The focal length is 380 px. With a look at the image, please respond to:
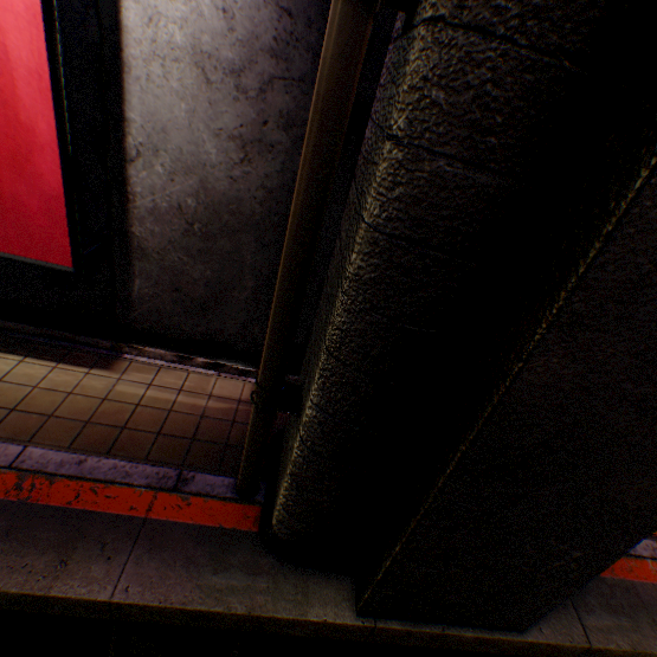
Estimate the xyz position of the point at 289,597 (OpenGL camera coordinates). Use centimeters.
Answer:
(-31, -216, -301)

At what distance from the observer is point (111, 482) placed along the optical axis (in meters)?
3.46

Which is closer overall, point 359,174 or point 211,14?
point 359,174

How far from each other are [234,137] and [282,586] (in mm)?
3987

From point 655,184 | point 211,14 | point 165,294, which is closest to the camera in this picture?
point 655,184

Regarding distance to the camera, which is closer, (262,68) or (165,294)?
(262,68)

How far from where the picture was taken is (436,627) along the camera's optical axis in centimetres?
306

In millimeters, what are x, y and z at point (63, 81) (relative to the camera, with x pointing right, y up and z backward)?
(-1942, 1812, -2884)

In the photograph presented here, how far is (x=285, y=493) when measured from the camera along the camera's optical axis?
3007 mm

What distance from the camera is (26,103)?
294 centimetres

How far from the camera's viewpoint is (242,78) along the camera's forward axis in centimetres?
340

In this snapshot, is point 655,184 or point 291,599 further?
point 291,599

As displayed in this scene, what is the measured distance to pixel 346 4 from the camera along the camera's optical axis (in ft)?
5.56

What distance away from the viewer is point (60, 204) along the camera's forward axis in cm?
333

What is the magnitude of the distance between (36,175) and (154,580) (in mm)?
3364

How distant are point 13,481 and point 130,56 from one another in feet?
12.3

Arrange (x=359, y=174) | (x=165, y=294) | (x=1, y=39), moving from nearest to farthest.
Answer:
(x=359, y=174) → (x=1, y=39) → (x=165, y=294)

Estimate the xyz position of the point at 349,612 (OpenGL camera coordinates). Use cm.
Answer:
(17, -230, -301)

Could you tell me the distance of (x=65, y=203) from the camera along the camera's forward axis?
10.9 feet

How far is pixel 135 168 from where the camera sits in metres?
3.80

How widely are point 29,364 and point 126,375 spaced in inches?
39.0

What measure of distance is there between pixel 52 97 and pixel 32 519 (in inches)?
128

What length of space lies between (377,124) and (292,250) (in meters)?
0.84
